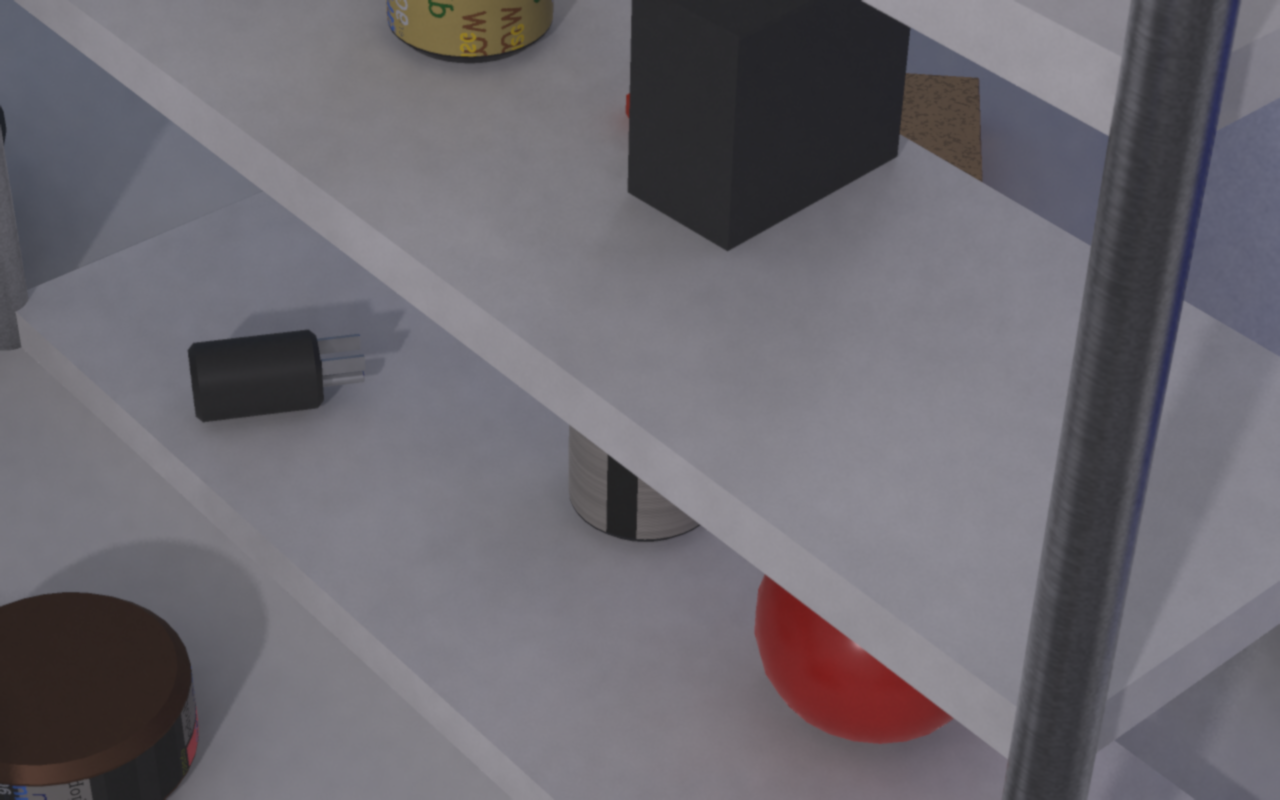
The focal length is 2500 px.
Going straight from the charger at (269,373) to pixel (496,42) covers 18.0 centimetres.
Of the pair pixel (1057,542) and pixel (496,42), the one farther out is pixel (496,42).
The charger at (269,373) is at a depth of 89.8 centimetres.
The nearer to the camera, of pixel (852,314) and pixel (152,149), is pixel (852,314).
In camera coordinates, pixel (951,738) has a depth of 79.6 centimetres.
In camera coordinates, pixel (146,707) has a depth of 77.4 centimetres.
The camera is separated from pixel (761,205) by 70.8 centimetres.
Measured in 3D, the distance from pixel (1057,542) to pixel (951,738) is 28.8 centimetres.
